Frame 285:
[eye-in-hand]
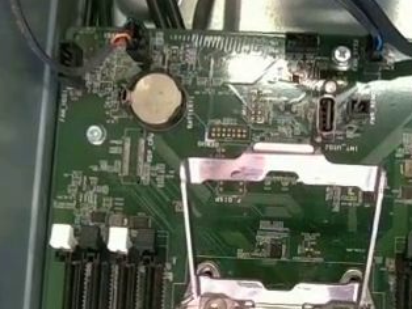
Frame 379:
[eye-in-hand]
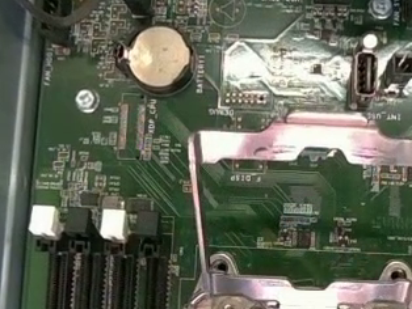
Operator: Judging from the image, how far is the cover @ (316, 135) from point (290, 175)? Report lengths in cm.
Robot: Going straight from the cover @ (316, 135) to point (290, 175) covers 1.5 cm.
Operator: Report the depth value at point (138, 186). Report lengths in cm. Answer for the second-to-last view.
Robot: The depth of point (138, 186) is 20.7 cm.
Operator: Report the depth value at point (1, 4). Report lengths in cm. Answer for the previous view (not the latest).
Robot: The camera sees point (1, 4) at a depth of 18.1 cm.
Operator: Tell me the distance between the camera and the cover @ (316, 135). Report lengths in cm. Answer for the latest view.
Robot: From the lens, the cover @ (316, 135) is about 16.4 cm away.
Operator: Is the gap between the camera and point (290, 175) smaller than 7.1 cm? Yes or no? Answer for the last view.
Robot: no
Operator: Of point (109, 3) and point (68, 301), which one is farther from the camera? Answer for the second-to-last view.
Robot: Comparing point (109, 3) and point (68, 301), the more distant object is point (109, 3).
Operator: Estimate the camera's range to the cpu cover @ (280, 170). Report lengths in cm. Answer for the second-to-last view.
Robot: The photo places the cpu cover @ (280, 170) at a depth of 19.6 cm.
